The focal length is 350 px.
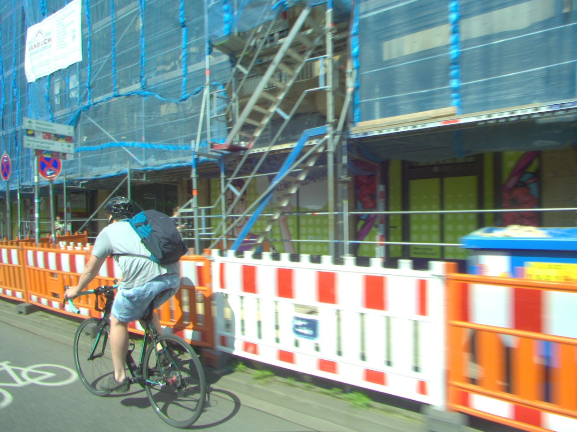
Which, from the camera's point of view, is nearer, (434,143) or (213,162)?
(434,143)

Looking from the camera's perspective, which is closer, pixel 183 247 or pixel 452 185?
pixel 183 247

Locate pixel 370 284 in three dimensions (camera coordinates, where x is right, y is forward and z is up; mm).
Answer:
(1724, 7308, -1375)

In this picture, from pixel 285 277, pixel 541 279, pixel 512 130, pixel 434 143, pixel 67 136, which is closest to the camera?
pixel 541 279

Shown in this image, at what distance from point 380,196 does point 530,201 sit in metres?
2.71

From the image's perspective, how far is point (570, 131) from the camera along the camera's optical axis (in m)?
4.35

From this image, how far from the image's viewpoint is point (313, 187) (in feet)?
28.9

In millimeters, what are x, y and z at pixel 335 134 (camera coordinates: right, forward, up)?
(679, 5028, 1120)

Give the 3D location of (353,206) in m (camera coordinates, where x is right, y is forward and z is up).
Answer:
(1.48, 8.01, 0.21)

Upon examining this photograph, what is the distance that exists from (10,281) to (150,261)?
5560mm

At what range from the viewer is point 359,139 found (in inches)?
218

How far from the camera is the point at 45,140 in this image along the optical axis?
22.7 feet

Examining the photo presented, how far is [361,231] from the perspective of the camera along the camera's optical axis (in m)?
8.08

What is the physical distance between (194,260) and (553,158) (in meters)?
6.32

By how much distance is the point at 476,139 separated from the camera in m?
4.90

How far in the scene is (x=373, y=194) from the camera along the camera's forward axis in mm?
7927

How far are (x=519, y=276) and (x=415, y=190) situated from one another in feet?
18.4

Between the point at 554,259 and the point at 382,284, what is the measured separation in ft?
16.2

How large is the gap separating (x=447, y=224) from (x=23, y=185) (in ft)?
45.8

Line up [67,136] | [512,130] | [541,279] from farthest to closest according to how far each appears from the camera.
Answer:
[67,136]
[512,130]
[541,279]

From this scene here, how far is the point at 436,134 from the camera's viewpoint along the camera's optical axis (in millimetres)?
5148

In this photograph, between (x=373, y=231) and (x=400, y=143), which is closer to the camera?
(x=400, y=143)

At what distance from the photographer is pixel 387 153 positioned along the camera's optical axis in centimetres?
600
